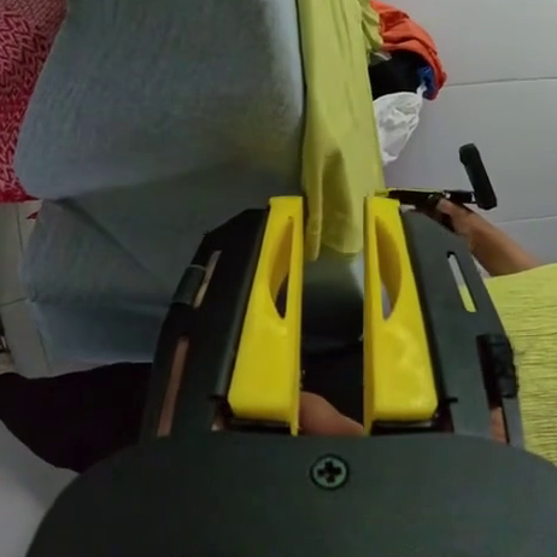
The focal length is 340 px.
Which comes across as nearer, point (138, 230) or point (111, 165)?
point (111, 165)

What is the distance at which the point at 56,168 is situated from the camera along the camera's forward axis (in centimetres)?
16.4

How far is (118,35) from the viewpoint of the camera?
0.393ft

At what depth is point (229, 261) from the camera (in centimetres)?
9.6

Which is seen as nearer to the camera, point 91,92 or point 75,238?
point 91,92

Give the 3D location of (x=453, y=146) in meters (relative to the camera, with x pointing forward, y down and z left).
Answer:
(1.107, -0.486, -0.665)

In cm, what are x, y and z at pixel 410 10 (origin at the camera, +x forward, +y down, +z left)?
(98.8, -104.2, -50.1)

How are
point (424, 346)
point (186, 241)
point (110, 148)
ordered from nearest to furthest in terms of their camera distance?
point (424, 346) → point (110, 148) → point (186, 241)

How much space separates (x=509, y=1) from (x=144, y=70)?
5.049 feet

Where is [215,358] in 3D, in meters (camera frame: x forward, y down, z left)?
(0.076, 0.018, 0.014)

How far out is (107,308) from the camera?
1.021 feet

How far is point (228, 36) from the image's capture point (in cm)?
11.5

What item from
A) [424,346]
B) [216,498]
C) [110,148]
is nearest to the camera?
[216,498]

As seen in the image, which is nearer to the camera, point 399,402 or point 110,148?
point 399,402

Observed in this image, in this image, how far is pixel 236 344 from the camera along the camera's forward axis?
0.08 metres

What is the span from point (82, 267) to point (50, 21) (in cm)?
19.7

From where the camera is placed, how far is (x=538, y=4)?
2.572ft

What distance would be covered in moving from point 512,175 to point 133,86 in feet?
4.52

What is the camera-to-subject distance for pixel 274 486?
5.2 cm

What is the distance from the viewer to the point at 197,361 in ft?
0.25

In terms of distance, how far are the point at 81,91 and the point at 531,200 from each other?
4.741 ft

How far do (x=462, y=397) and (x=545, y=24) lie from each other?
1.59m

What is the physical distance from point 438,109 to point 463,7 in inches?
17.98
